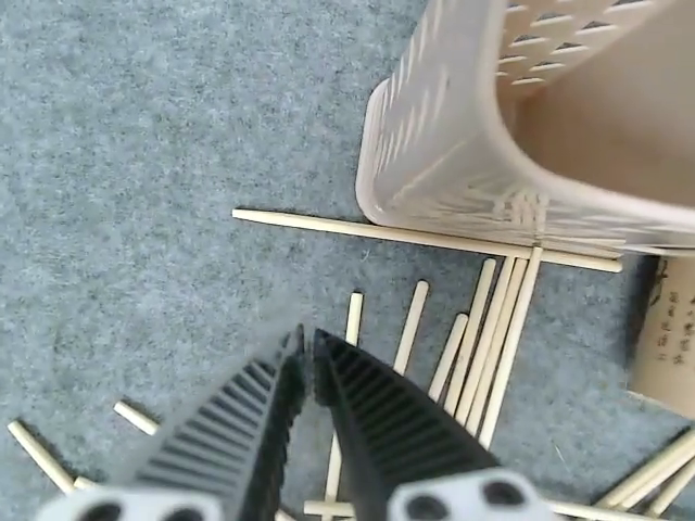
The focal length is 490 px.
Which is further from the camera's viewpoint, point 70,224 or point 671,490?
point 671,490

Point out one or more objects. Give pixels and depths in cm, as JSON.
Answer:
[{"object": "basket", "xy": [456, 142], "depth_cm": 9.6}, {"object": "chopsticks", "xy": [489, 327], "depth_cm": 24.0}]

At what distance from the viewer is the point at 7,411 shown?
223 millimetres

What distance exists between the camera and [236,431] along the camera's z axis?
0.301ft

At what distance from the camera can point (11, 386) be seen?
223 millimetres

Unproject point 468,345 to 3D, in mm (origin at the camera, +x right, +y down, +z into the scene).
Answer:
(60, 41, 240)

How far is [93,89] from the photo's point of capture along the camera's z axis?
0.727ft

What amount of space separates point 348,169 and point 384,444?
0.543 ft

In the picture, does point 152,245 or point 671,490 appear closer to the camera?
point 152,245

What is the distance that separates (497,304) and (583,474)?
0.336 feet

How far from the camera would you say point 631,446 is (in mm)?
256

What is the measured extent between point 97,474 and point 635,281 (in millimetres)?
280

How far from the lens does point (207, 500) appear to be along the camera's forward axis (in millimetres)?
72

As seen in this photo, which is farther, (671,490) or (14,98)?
(671,490)

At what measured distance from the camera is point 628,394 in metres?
0.254

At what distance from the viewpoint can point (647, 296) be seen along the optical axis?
253mm

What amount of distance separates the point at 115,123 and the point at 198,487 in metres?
0.193

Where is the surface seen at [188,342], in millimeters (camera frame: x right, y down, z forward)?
(-74, 38, 231)
